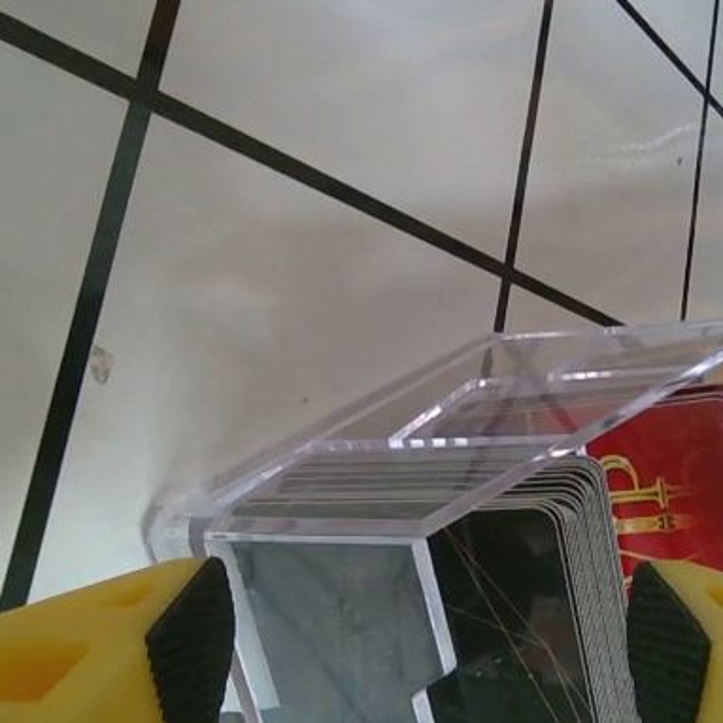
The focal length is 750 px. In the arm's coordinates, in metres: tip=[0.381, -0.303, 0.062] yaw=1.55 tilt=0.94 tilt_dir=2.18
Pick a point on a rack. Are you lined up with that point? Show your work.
Rack: at (387, 489)
Going straight down, the gripper lands at: (342, 566)
Offset right in the image ≈ 0.011 m
Offset up in the image ≈ 0.009 m
Image right, in the arm's axes = (cos(yaw), sin(yaw)) = (cos(1.55), sin(1.55)) = (0.021, 1.000)
Image up, in the arm's axes = (-sin(yaw), cos(yaw)) = (-1.000, 0.021)
Move = offset right × image right + offset up × image up = 0.011 × (0.021, 1.000) + 0.009 × (-1.000, 0.021) = (-0.009, 0.011) m
New position = tip + move = (0.381, -0.303) + (-0.009, 0.011) = (0.372, -0.292) m
Distance to move = √((-0.009)² + 0.011²) = 0.014 m
Lined up (within 0.02 m)? 0.014 < 0.02, so yes
